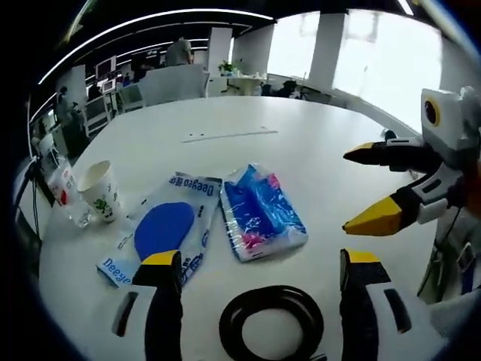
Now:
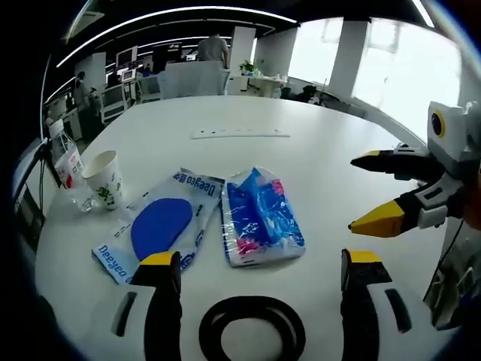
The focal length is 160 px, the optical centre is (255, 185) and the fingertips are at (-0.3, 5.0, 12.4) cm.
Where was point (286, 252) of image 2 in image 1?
[291, 240]
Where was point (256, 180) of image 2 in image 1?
[253, 176]
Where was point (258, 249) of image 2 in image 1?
[264, 241]
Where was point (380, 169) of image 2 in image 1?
[374, 162]
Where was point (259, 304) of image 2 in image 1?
[275, 294]
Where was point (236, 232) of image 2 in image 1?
[240, 228]
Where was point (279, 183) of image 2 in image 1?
[275, 177]
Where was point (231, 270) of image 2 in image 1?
[241, 265]
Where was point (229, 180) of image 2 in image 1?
[226, 178]
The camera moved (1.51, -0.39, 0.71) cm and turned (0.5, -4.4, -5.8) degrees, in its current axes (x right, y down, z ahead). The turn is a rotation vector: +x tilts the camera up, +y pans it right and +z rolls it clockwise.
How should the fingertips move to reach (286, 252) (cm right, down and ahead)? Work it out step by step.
Same point in image 1: (291, 240)
Lens distortion: small
Without the rotation = (291, 240) rotated by (-0.5, 4.4, 5.8) degrees = (298, 247)
Shift in x = 298 - 286 = 12 px
Pixels from centre = 298 - 255 = 43 px
Depth = (focal length · move right - pixels from centre · move ahead) / shift = (160 · 1.51 - 43 · 0.71) / 12 = (241.6 - 30.53) / 12 = 211.07 / 12 = 17.6 cm
Right of the camera ≈ 3.6 cm
Down from the camera ≈ 8.0 cm
From the fingertips = (right, down, depth) - fingertips = (3.6, 8.0, 17.6) - (-0.3, 5.0, 12.4) = (3.9, 3.0, 5.2) cm
Between the fingers? no
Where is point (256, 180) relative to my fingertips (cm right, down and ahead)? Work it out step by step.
Same point in image 1: (253, 176)
Lens distortion: small
Without the rotation = (253, 176) rotated by (-0.5, 4.4, 5.8) degrees = (266, 178)
Shift in x = 266 - 256 = 10 px
Pixels from centre = 266 - 255 = 11 px
Depth = (focal length · move right - pixels from centre · move ahead) / shift = (160 · 1.51 - 11 · 0.71) / 10 = (241.6 - 7.81) / 10 = 233.79 / 10 = 23.4 cm
Right of the camera = (x - centre x) · depth / focal length = (256 - 255) · 23.4 / 160 = 0.1 cm
Down from the camera = (y - centre y) · depth / focal length = (180 - 185) · 23.4 / 160 = -0.7 cm
From the fingertips = (right, down, depth) - fingertips = (0.1, -0.7, 23.4) - (-0.3, 5.0, 12.4) = (0.4, -5.7, 11.0) cm
Between the fingers? no
